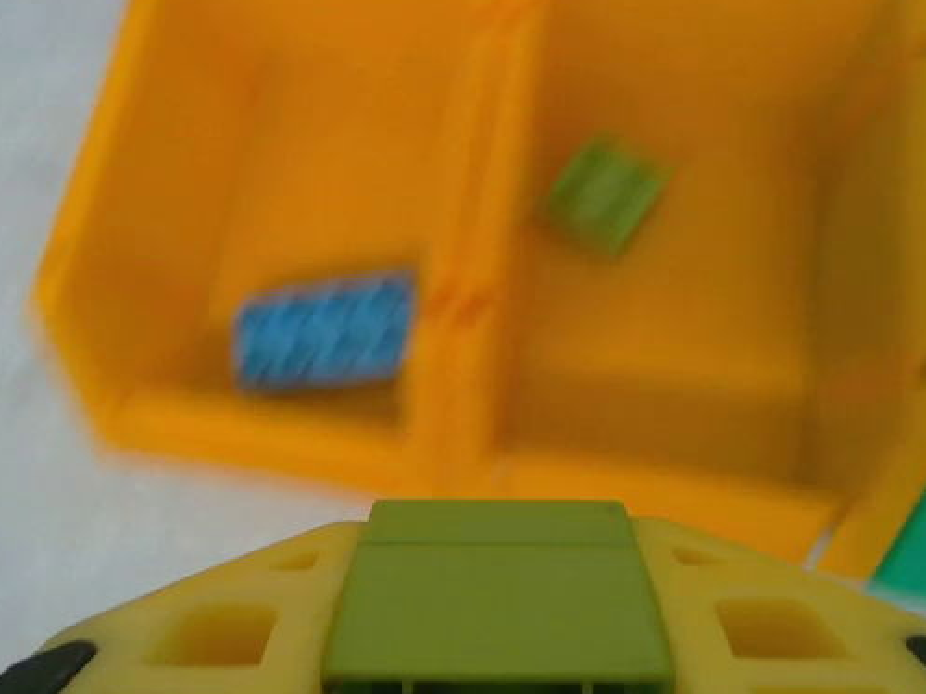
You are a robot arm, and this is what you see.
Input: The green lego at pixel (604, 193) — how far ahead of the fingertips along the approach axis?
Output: about 0.169 m
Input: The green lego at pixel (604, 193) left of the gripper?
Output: no
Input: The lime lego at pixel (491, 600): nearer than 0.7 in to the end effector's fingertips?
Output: no
